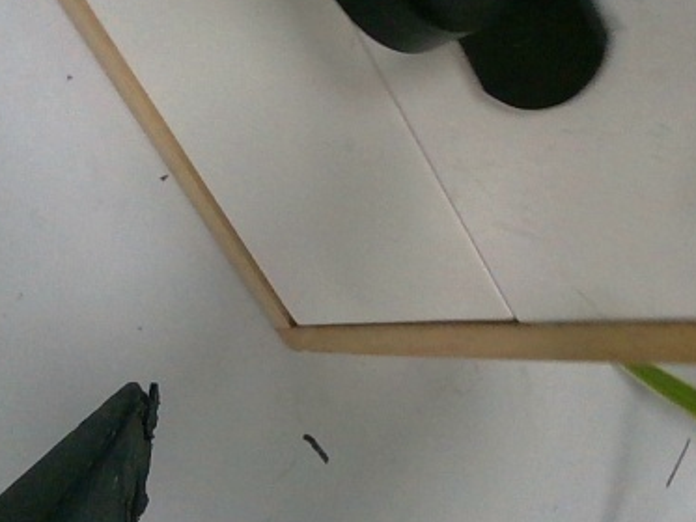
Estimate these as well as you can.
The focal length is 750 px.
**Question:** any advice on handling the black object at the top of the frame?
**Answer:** Move the camera to see all of it before grasping, since it's cut off by the top of the frame, then close on it gently.

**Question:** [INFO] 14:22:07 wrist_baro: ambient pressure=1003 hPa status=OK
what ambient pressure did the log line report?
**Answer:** 1003 hPa

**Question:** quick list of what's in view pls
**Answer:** A white panel or tray with a tan wood-like edge, a black rounded object on it, a dark gripper finger, part of something green, and a white surface with a few dark marks.

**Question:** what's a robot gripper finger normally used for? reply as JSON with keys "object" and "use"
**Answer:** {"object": "robot gripper finger", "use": "grasping and holding objects"}

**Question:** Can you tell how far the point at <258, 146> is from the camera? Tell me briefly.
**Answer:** 0.215 m or so.

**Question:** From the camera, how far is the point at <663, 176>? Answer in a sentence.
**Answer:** The depth is 0.133 m.

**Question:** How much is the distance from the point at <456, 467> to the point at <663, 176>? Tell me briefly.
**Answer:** Roughly 0.230 m.

